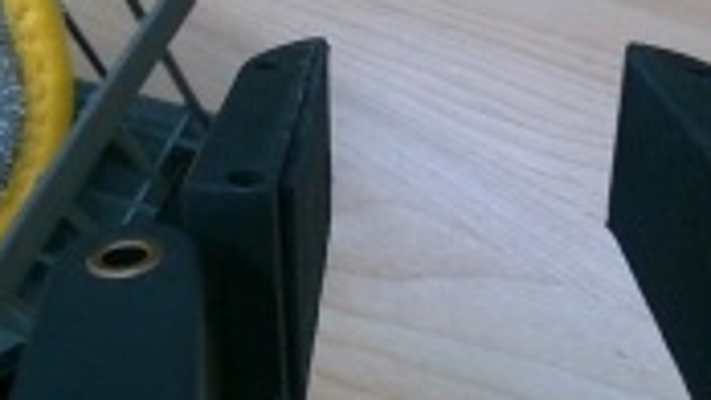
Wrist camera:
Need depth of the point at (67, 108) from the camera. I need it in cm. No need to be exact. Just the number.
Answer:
19
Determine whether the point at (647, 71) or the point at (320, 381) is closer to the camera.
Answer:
point at (647, 71)
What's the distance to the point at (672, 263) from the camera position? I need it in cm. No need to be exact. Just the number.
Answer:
9
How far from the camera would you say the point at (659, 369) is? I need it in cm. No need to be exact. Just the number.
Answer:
23
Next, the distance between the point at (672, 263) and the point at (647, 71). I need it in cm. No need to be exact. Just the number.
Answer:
2
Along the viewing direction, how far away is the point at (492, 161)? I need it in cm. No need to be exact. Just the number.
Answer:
27
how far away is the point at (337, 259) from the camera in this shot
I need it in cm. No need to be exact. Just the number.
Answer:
26
